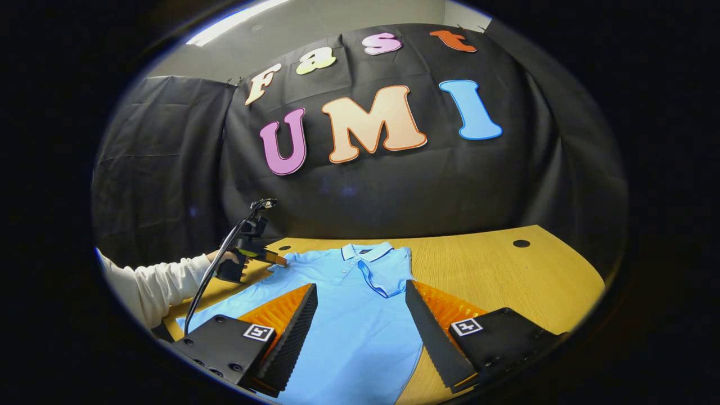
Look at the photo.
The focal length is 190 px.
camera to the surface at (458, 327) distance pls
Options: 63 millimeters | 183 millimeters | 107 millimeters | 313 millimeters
63 millimeters
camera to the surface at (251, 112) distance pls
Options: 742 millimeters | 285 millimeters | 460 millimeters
742 millimeters
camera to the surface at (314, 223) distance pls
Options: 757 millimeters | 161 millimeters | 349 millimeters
757 millimeters
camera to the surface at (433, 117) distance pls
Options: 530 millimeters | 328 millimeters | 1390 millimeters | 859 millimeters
530 millimeters
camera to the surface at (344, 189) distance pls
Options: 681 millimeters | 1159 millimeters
681 millimeters
